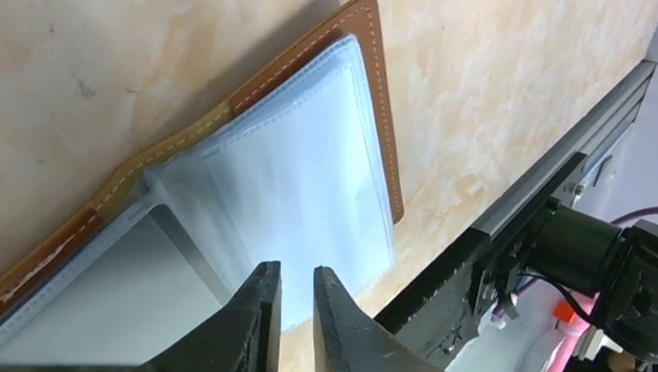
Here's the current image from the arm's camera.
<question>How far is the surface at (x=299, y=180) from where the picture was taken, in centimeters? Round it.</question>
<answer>16 cm</answer>
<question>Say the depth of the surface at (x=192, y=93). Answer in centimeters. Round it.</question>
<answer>13 cm</answer>
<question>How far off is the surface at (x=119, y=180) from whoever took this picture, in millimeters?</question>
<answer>123 mm</answer>
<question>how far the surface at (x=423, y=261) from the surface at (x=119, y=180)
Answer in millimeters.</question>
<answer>218 mm</answer>
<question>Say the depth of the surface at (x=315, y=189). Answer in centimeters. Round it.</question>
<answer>17 cm</answer>
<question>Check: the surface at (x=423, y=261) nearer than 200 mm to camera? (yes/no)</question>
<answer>No</answer>
